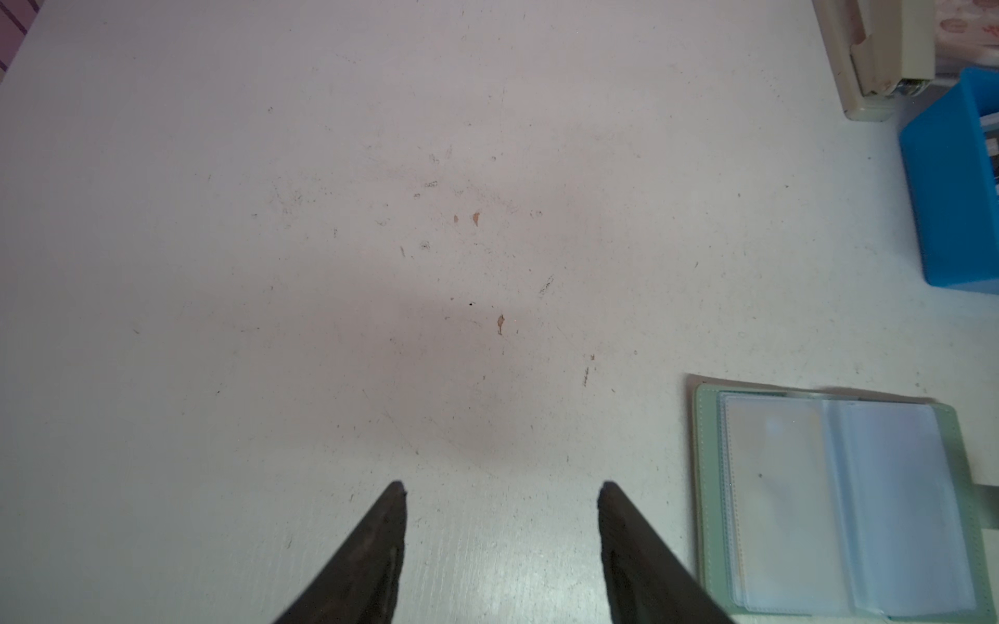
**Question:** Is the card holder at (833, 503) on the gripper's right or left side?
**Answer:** Right.

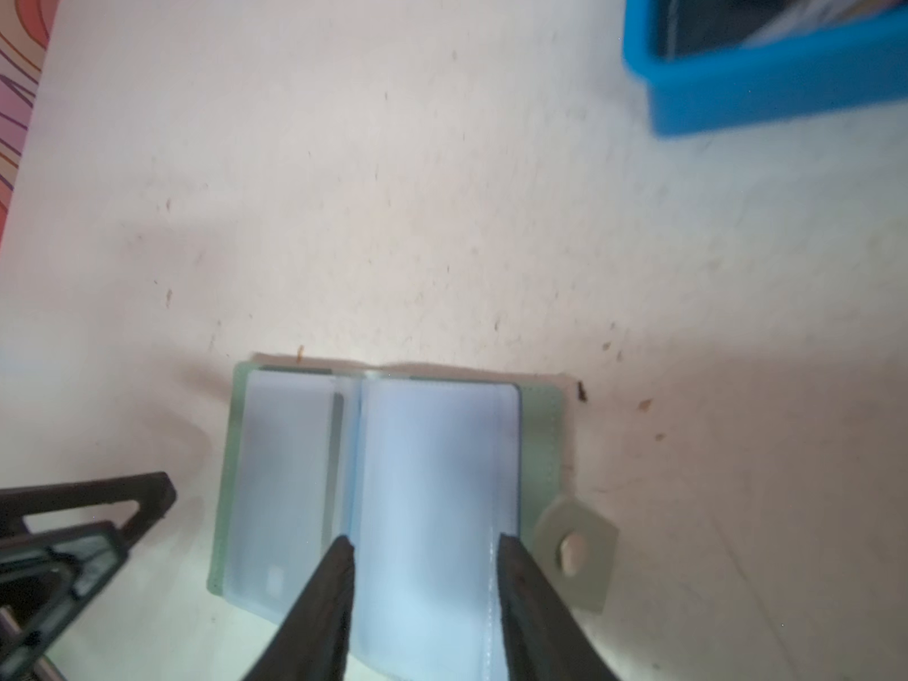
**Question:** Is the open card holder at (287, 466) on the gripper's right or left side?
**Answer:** Left.

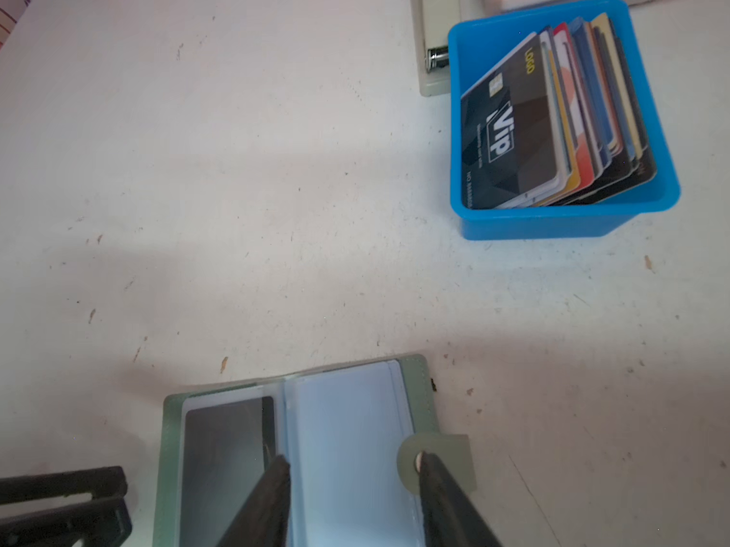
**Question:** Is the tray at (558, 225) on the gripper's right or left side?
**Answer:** Right.

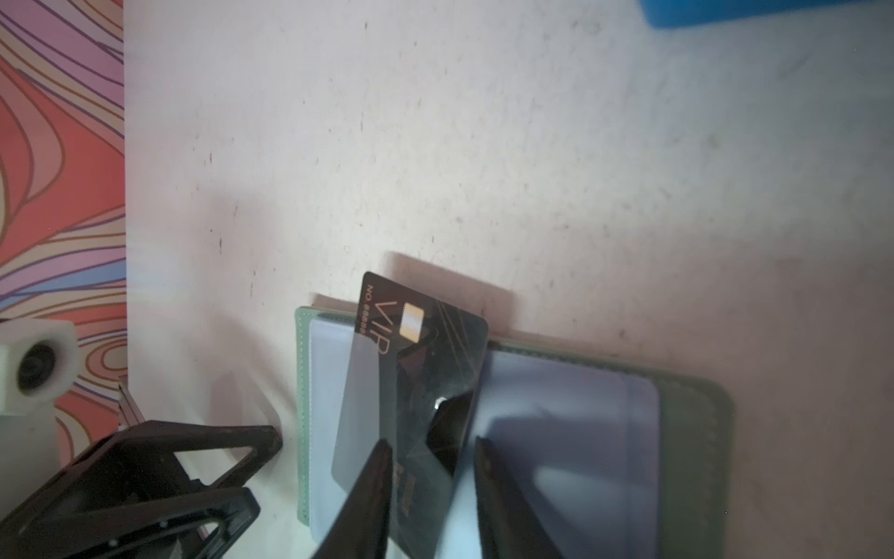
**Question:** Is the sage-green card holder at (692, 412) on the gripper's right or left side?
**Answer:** Right.

